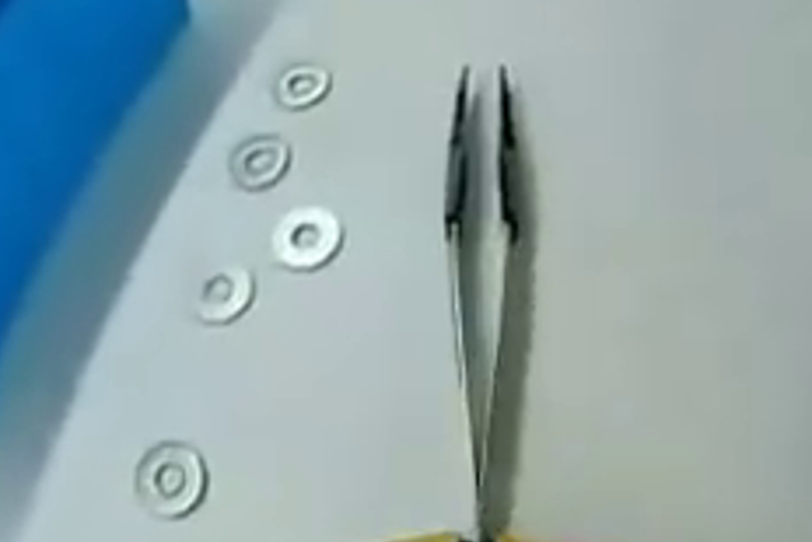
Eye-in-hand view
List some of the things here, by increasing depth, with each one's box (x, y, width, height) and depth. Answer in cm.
1. metal washer: [136, 441, 70, 80], 13.2 cm
2. metal washer: [196, 266, 60, 59], 15.6 cm
3. metal washer: [273, 206, 70, 67], 16.3 cm
4. metal washer: [231, 136, 63, 56], 17.7 cm
5. metal washer: [276, 63, 56, 49], 19.1 cm

